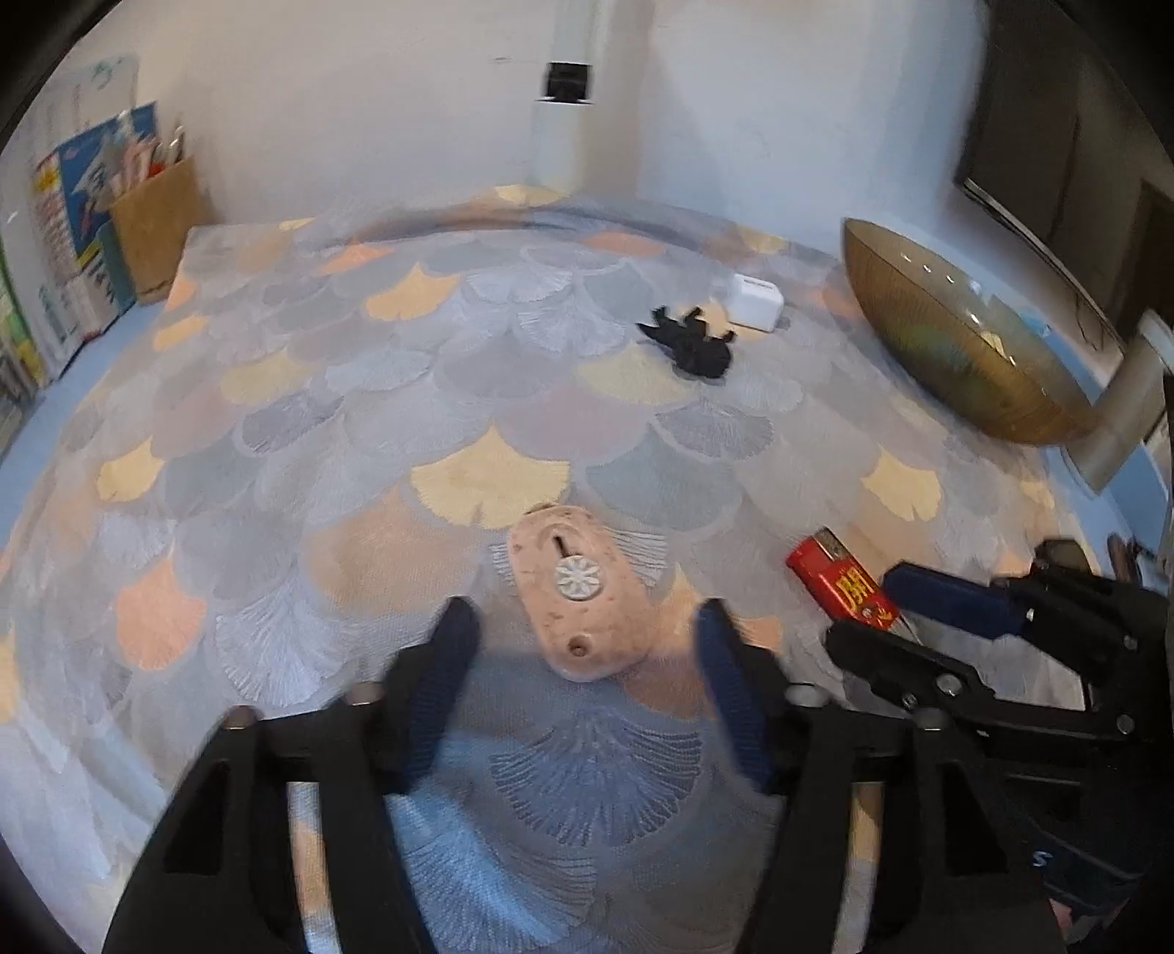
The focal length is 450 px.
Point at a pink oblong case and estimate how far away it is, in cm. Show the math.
Location: (577, 591)
Edges: (526, 611), (632, 569)
Span in pixels = sqrt((632 - 526)**2 + (611 - 569)**2) = 114 px
True span ~ 3.4 cm
Depth = focal length * true span / span in pixels = 450 * 3.4 / 114 = 13.4 cm
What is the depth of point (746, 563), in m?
0.14
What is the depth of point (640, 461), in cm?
16.9
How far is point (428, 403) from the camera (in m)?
0.18
